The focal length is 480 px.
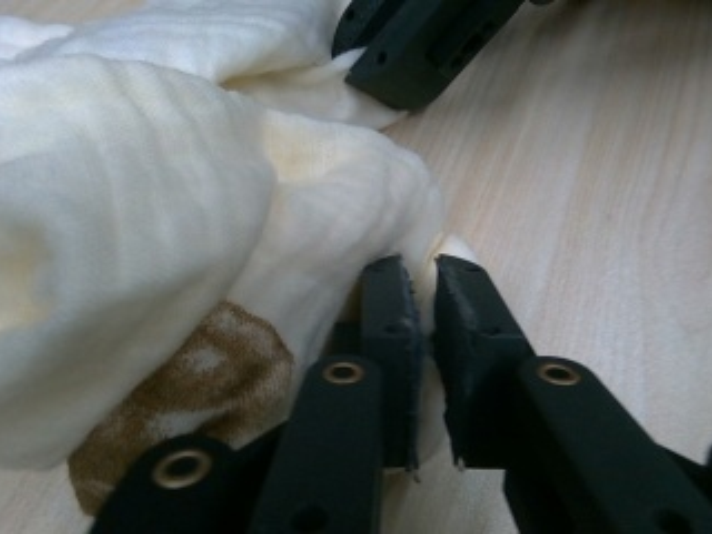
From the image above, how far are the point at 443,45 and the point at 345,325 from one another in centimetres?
7.2

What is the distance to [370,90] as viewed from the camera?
4.69 inches

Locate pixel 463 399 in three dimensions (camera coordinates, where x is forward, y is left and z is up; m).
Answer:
(0.074, -0.017, -0.021)

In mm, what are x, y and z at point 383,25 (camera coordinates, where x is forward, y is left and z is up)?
(118, -7, 59)

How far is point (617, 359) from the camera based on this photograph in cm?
11.2

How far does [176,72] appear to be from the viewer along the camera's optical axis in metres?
0.07

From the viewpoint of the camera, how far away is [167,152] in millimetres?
69

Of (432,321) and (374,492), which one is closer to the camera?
(374,492)

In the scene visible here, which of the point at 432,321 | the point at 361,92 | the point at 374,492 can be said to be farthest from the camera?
the point at 361,92

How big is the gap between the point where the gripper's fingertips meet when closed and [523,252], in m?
0.03

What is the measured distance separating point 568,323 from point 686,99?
8.8cm

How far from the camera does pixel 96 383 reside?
0.07 meters

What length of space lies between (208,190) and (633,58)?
14.9 cm

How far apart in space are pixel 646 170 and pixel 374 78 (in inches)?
3.23

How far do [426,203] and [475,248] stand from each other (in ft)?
0.10

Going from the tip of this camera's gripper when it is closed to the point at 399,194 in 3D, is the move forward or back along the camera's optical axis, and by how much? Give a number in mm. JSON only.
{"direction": "back", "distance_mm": 22}

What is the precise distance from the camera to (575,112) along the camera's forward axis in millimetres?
143

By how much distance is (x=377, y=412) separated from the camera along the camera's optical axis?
0.06 m

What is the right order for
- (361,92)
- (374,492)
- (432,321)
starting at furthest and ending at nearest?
(361,92) > (432,321) > (374,492)

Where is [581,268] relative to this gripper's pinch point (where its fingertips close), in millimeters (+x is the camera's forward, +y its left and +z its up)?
(9, -43, 7)

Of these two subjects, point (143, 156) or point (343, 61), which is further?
point (343, 61)

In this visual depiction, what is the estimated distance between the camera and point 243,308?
0.07 m

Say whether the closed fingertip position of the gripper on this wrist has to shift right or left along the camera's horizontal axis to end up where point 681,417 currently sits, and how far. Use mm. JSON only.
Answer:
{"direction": "right", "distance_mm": 60}

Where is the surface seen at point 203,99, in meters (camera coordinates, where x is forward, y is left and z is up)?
(0.074, 0.023, 0.025)

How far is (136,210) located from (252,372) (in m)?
0.03

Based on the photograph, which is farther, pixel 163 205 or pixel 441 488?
pixel 441 488

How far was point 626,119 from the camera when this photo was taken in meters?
0.14
